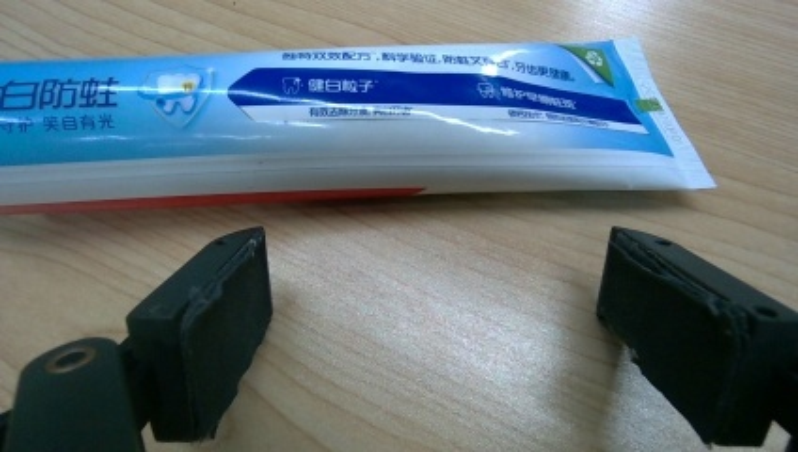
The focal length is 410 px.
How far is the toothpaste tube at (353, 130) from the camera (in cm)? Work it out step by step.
True size ≈ 3.7 cm
Edge pixels: (351, 50), (356, 195)
Apparent size = √((356 − 351)² + (195 − 50)²) = 145 px
Distance = focal length × true size / apparent size = 410 × 3.7 / 145 = 10.5 cm
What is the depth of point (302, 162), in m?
0.100
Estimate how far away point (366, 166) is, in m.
0.102
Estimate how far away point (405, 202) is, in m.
0.119
